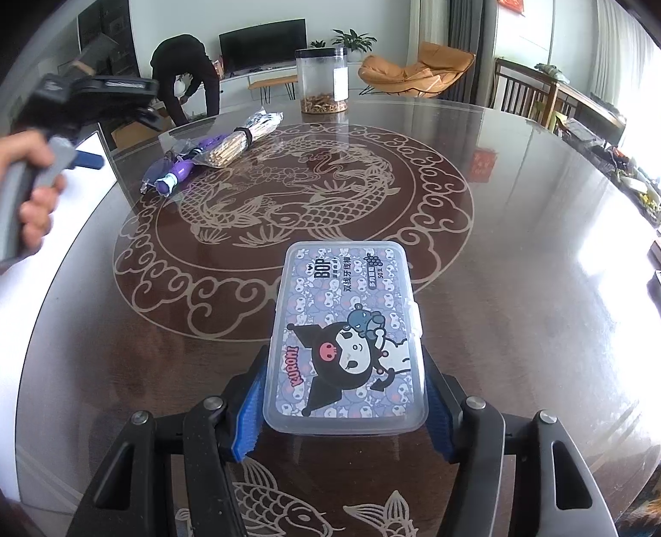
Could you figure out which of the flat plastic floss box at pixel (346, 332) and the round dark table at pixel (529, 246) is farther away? The round dark table.
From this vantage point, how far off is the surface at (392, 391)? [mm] Roughly 80mm.
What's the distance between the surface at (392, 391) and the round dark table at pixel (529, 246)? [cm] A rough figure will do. Roughly 17cm.
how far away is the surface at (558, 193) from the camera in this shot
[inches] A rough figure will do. Roughly 9in.
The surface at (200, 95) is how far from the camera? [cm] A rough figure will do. Roughly 207cm.
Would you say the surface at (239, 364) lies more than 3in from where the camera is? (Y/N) Y.
